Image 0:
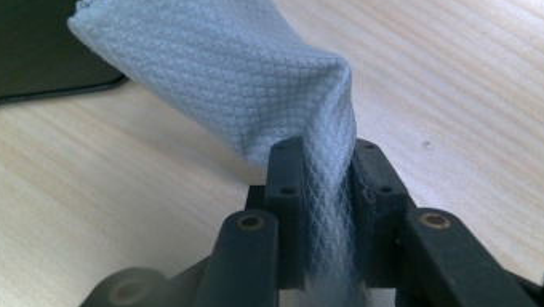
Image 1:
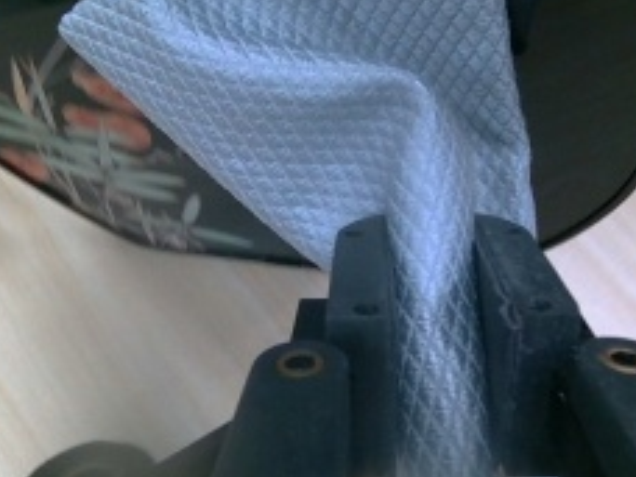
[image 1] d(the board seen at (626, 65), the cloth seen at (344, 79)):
0.055m.
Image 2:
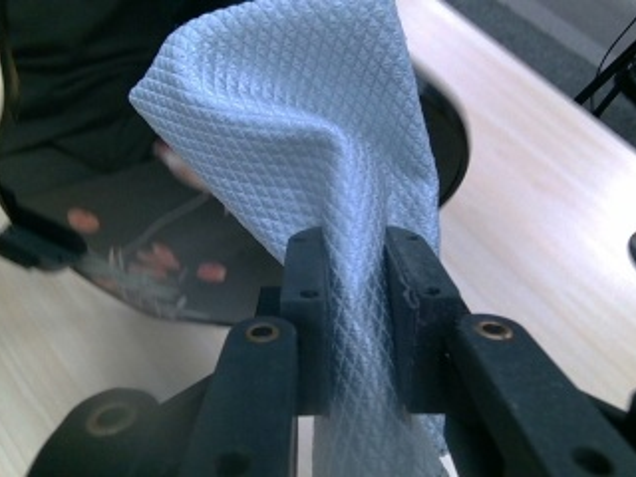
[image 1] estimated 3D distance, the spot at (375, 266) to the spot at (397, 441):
0.024m.
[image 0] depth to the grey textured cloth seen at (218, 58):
0.091m.
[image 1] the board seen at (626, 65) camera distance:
0.109m.
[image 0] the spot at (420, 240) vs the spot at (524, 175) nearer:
The spot at (420, 240).
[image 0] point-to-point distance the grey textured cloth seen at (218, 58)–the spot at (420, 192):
0.086m.
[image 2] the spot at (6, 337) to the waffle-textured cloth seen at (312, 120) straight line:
0.298m.
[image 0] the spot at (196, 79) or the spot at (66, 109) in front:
The spot at (196, 79).
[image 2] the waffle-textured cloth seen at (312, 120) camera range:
0.097m.
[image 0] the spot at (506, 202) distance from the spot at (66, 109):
0.169m.
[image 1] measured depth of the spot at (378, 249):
0.089m.
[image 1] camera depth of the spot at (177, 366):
0.210m.
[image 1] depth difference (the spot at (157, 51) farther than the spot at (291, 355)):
0.027m.
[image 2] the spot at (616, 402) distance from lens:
0.316m.
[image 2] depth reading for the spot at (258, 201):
0.106m.
